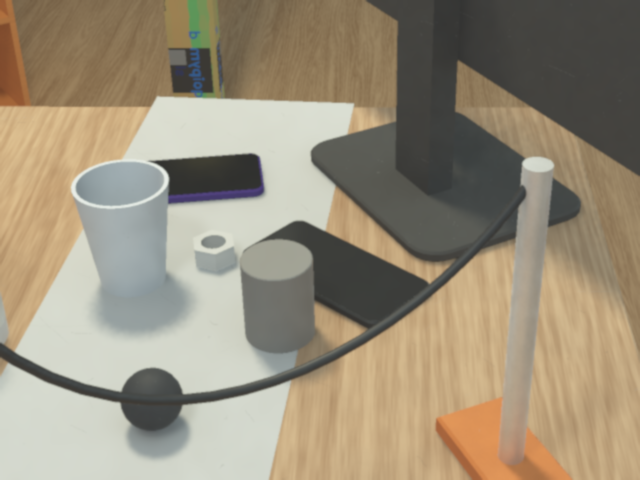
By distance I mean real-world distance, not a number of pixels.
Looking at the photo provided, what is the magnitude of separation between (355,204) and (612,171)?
1362 mm

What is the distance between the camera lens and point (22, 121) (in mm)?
1140

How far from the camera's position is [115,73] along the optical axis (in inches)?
105.39

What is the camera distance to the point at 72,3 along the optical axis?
306.5 cm

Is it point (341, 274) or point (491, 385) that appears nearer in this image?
point (491, 385)

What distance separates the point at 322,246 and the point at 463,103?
164.1cm

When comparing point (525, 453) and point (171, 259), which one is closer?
point (525, 453)

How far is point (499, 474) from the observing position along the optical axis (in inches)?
27.19

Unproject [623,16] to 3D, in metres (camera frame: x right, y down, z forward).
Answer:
(0.197, -0.145, 0.729)

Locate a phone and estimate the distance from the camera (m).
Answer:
(351, 275), 0.884 m

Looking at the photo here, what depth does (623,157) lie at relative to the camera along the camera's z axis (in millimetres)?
768

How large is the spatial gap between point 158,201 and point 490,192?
1.000 ft

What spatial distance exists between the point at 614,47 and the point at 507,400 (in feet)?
0.820

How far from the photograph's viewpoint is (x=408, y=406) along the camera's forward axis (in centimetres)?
76.7

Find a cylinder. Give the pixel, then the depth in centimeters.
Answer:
(278,296), 78.8 centimeters

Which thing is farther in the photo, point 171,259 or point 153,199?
point 171,259

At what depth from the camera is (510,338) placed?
0.648 metres

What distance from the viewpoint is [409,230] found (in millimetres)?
933

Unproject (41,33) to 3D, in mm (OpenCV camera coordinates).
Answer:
(-719, -533, 2894)
